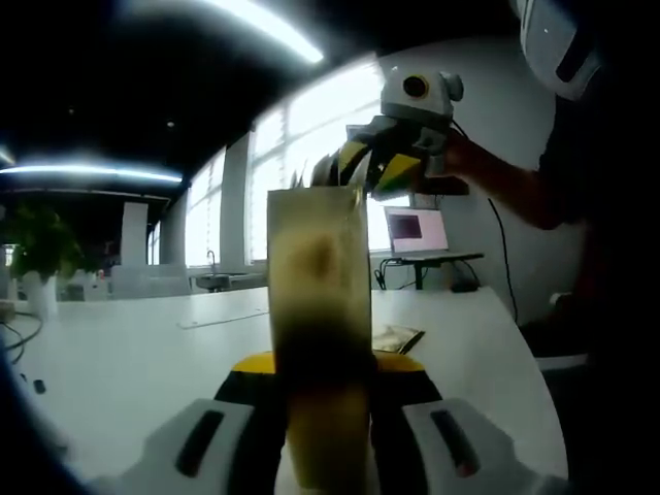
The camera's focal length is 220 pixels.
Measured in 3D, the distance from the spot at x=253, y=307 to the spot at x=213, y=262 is 250.4 cm.
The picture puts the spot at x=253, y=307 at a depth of 63.8 cm.
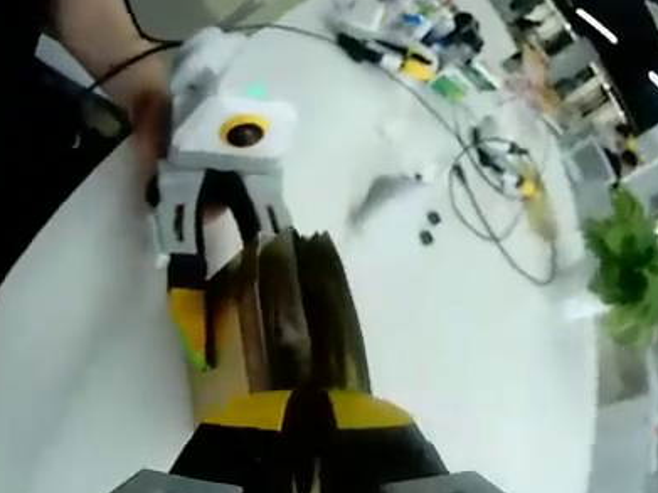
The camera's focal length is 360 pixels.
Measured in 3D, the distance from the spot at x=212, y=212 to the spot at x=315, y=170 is 17.3 cm.
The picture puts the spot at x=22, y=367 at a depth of 17.1 cm.
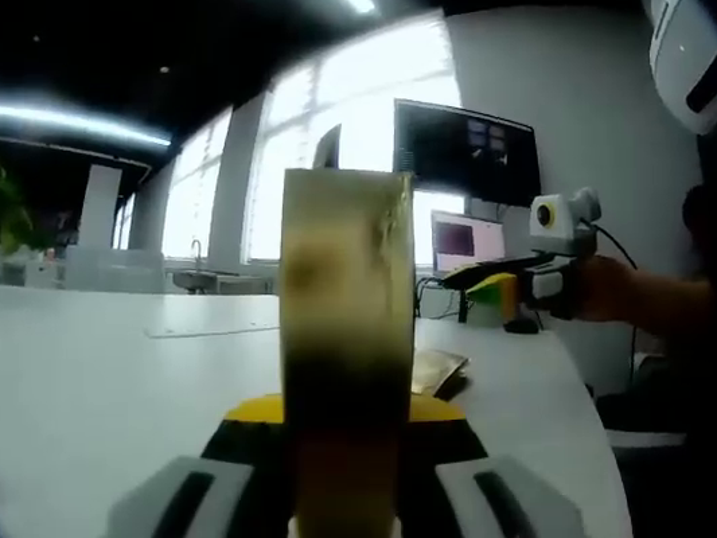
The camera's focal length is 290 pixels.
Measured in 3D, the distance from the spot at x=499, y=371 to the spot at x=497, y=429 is 17.7 cm.
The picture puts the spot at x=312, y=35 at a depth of 201.3 cm.
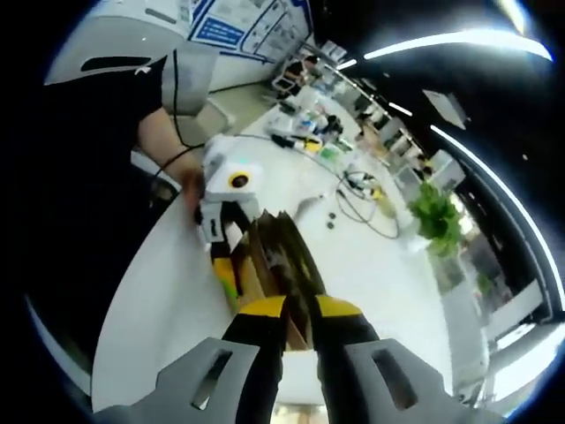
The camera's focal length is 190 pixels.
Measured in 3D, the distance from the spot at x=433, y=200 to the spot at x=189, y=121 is 145.8 cm.
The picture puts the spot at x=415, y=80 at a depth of 280.4 cm.
